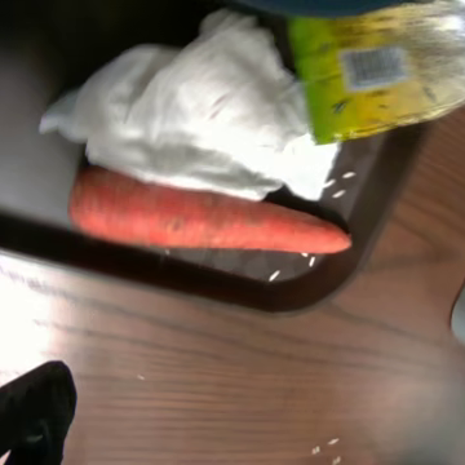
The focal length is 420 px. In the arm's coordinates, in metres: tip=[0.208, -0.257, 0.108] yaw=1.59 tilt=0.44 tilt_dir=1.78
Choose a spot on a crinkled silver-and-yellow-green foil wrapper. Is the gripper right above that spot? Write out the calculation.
Crinkled silver-and-yellow-green foil wrapper: at (395, 63)
Spot straight below the gripper: (177, 236)
Gap right in the image ≈ 0.102 m
Gap up in the image ≈ 0.069 m
Image right, in the arm's axes = (cos(yaw), sin(yaw)) = (cos(1.59), sin(1.59)) = (-0.019, 1.000)
Image up, in the arm's axes = (-sin(yaw), cos(yaw)) = (-1.000, -0.019)
Move = gap right × image right + gap up × image up = 0.102 × (-0.019, 1.000) + 0.069 × (-1.000, -0.019) = (-0.071, 0.101) m
Target = tip + move = (0.208, -0.257) + (-0.071, 0.101) = (0.137, -0.156) m
Length of the move = √((-0.071)² + 0.101²) = 0.123 m
Lined up (within 0.02 m)? 0.123 ≥ 0.02, so no
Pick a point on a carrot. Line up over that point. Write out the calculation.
Carrot: at (125, 211)
Spot straight below the gripper: (177, 236)
Gap right in the image ≈ -0.019 m
Gap up in the image ≈ 0.013 m
Image right, in the arm's axes = (cos(yaw), sin(yaw)) = (cos(1.59), sin(1.59)) = (-0.019, 1.000)
Image up, in the arm's axes = (-sin(yaw), cos(yaw)) = (-1.000, -0.019)
Move = gap right × image right + gap up × image up = -0.019 × (-0.019, 1.000) + 0.013 × (-1.000, -0.019) = (-0.013, -0.019) m
Target = tip + move = (0.208, -0.257) + (-0.013, -0.019) = (0.195, -0.276) m
Length of the move = √((-0.013)² + (-0.019)²) = 0.023 m
Lined up to begin with (within 0.02 m)? 0.023 ≥ 0.02, so no
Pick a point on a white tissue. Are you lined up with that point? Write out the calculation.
White tissue: at (189, 115)
Spot straight below the gripper: (177, 236)
Gap right in the image ≈ 0.008 m
Gap up in the image ≈ 0.049 m
Image right, in the arm's axes = (cos(yaw), sin(yaw)) = (cos(1.59), sin(1.59)) = (-0.019, 1.000)
Image up, in the arm's axes = (-sin(yaw), cos(yaw)) = (-1.000, -0.019)
Move = gap right × image right + gap up × image up = 0.008 × (-0.019, 1.000) + 0.049 × (-1.000, -0.019) = (-0.049, 0.007) m
Target = tip + move = (0.208, -0.257) + (-0.049, 0.007) = (0.159, -0.250) m
Length of the move = √((-0.049)² + 0.007²) = 0.049 m
Lined up (within 0.02 m)? 0.049 ≥ 0.02, so no
